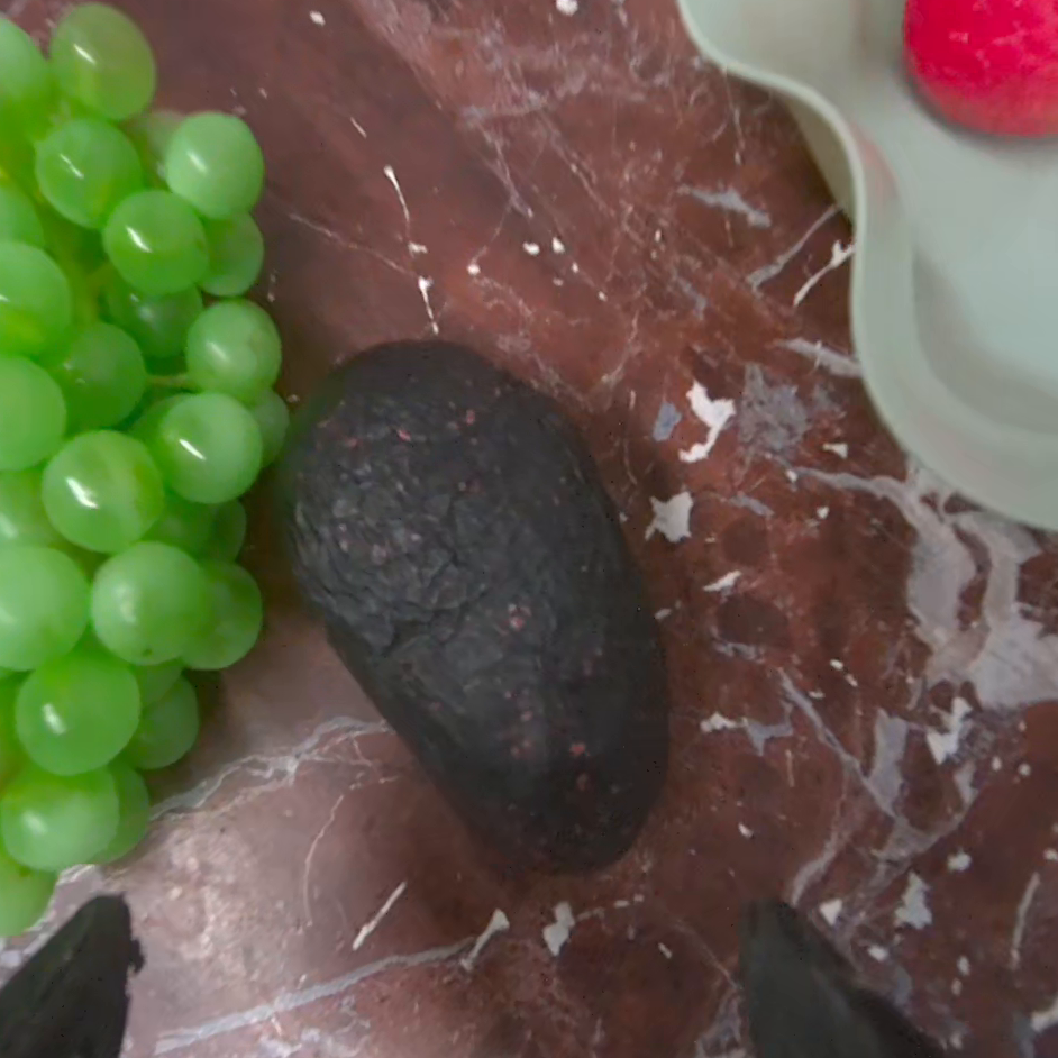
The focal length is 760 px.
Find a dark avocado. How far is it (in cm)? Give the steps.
Position in the image: (448, 516)
Opposite edges: (343, 363), (638, 829)
Size in pixels = √((638 − 343)² + (829 − 363)²) = 552 px
Physical size ≈ 8.4 cm
Distance from the camera = focal length × physical size / size in pixels = 760 × 8.4 / 552 = 11.6 cm
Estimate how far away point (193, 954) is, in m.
0.154
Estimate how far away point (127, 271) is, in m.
0.142
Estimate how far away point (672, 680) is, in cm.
15.8
